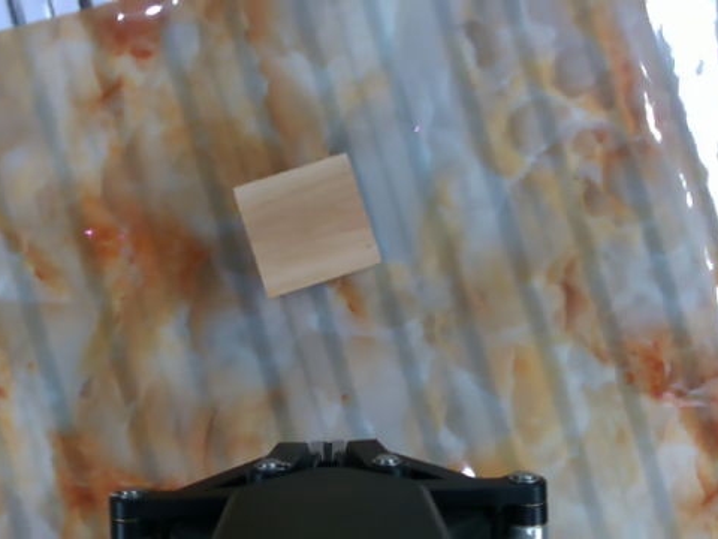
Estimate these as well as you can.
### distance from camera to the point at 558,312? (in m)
0.406 m.

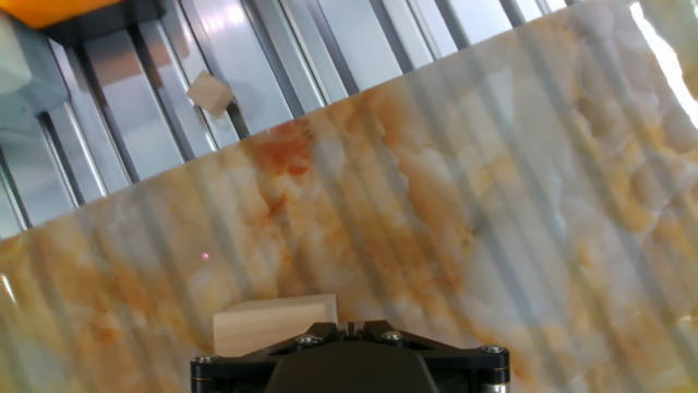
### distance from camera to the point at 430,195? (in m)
0.327 m.

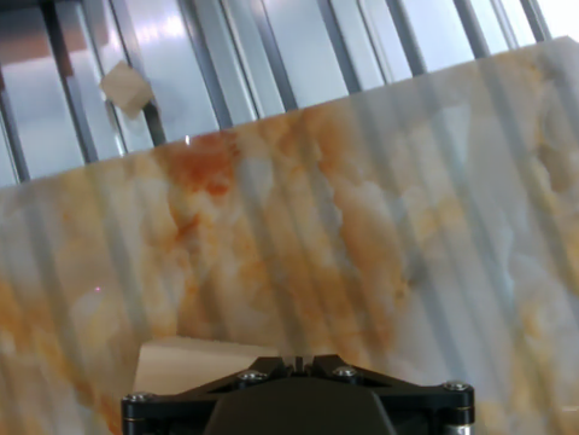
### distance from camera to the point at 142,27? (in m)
0.332 m.

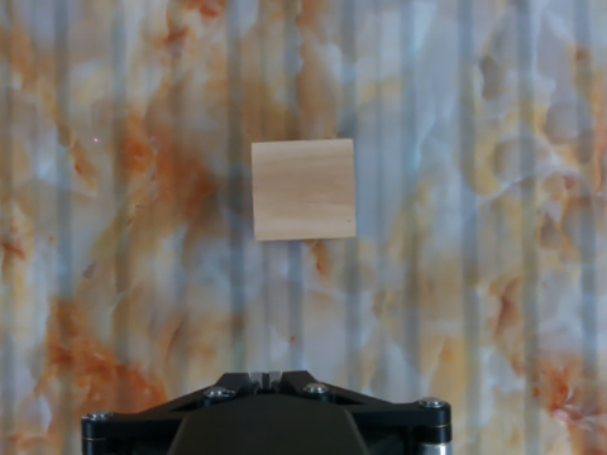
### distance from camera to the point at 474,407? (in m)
0.398 m.

